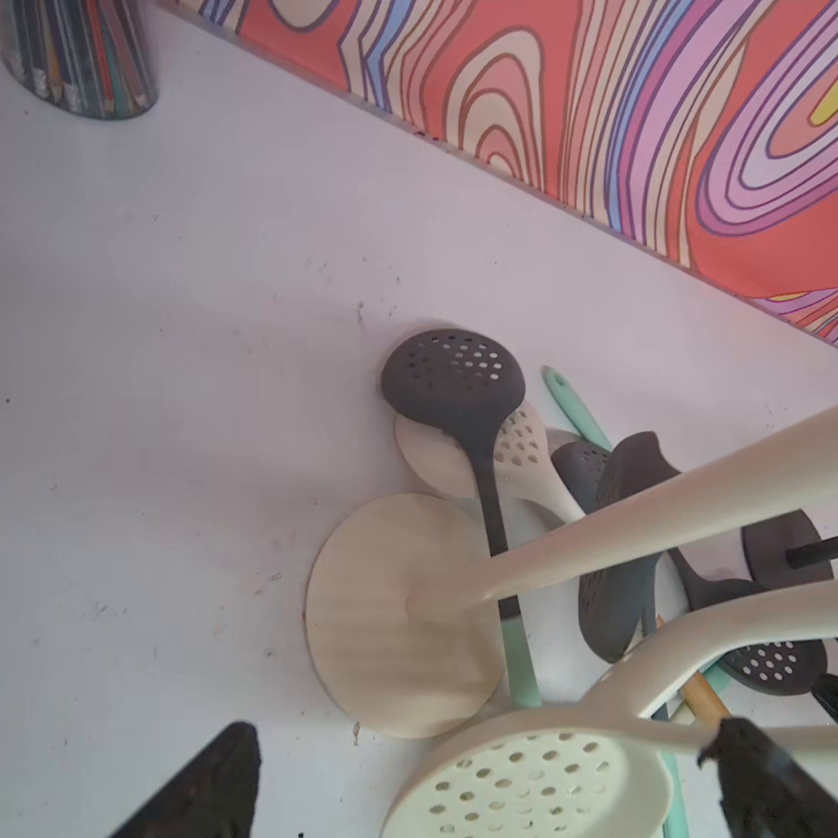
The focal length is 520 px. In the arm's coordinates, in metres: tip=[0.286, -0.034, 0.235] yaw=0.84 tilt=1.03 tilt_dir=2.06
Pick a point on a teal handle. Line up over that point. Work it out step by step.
Teal handle: pixel (563, 393)
Going straight down, the gripper lands at: (271, 743)
Error right in the image ≈ 0.195 m
Error up in the image ≈ 0.254 m
Image right, in the arm's axes = (cos(yaw), sin(yaw)) = (cos(0.84), sin(0.84)) = (0.667, 0.745)
Image up, in the arm's axes = (-sin(yaw), cos(yaw)) = (-0.745, 0.667)
Move = error right · image right + error up · image up = 0.195 · (0.667, 0.745) + 0.254 · (-0.745, 0.667) = (-0.059, 0.315) m
New position = tip + move = (0.286, -0.034) + (-0.059, 0.315) = (0.227, 0.281) m
Length of the move = √((-0.059)² + 0.315²) = 0.320 m
Already lined up (within 0.02 m)? 0.320 ≥ 0.02, so no
